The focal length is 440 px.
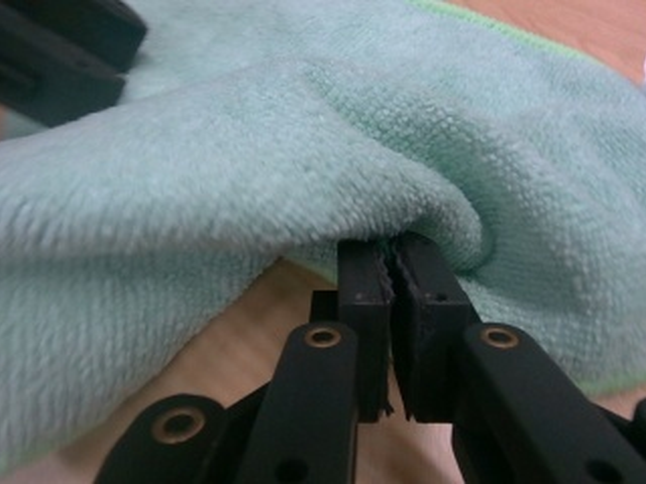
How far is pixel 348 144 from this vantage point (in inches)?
3.48

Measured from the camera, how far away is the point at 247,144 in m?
0.087

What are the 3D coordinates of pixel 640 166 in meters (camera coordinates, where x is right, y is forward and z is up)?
(0.085, 0.112, 0.020)

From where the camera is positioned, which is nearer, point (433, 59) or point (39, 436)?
point (39, 436)

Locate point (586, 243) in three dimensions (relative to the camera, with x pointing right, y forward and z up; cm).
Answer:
(5.2, 8.4, 0.0)

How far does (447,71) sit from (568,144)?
0.055 metres

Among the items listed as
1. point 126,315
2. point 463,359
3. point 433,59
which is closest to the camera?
point 463,359

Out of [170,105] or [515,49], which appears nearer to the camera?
[170,105]

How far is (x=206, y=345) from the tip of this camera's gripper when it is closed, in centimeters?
4.8

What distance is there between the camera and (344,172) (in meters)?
0.086

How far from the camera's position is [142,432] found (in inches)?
2.18

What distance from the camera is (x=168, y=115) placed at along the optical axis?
9.1 centimetres

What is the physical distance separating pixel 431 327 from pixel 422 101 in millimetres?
47

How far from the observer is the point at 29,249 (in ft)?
0.256

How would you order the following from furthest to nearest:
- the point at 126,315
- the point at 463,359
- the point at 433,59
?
the point at 433,59
the point at 126,315
the point at 463,359

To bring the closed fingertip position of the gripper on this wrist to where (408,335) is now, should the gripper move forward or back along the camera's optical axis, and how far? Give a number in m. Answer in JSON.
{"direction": "back", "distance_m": 0.036}

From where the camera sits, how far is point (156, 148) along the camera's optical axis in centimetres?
8.6

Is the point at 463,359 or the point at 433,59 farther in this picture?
the point at 433,59

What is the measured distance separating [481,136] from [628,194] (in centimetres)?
4.9

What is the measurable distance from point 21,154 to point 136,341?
42 mm

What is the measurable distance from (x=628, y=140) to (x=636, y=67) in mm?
58

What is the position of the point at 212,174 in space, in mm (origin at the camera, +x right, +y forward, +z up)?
(-20, 83, 13)

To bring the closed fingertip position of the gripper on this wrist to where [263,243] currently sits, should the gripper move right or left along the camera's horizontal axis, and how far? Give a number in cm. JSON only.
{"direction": "left", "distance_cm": 2.6}

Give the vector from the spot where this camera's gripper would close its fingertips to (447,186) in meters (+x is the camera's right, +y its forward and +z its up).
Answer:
(0.011, -0.021, 0.018)

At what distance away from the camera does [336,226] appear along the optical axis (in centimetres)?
8.7

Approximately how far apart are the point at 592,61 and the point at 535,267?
10.6cm

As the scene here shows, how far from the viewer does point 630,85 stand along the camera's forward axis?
0.144 metres
